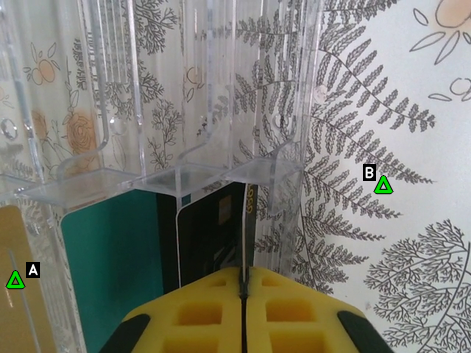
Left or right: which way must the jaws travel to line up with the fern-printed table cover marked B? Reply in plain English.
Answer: Measured against the claw, the fern-printed table cover marked B lies right.
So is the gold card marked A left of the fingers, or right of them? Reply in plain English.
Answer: Horizontally, the gold card marked A is offset from the gripper to the left.
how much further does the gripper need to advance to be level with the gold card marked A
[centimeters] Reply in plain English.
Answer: In the gripper's forward direction, the gap from the tips to the gold card marked A measures 0.8 centimetres.
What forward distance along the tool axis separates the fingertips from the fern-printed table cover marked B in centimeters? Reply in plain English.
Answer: The forward offset of the fern-printed table cover marked B from the gripper's fingertips along the gripper's axis is 3.5 centimetres.
